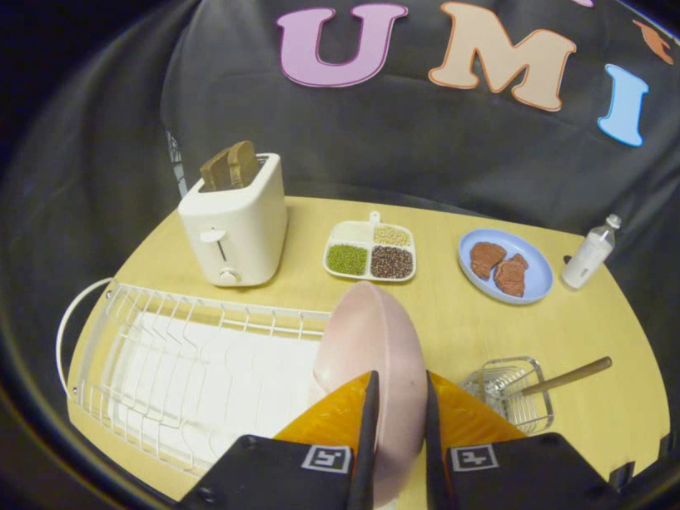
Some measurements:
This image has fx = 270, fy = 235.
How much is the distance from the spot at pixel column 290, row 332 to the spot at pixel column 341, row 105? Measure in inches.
About 23.1in
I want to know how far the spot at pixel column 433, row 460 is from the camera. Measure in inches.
About 2.2in
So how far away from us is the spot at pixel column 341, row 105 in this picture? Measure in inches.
About 22.9in
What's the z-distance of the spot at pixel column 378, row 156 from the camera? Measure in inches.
About 26.0in
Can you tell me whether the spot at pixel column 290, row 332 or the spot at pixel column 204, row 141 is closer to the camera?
The spot at pixel column 290, row 332
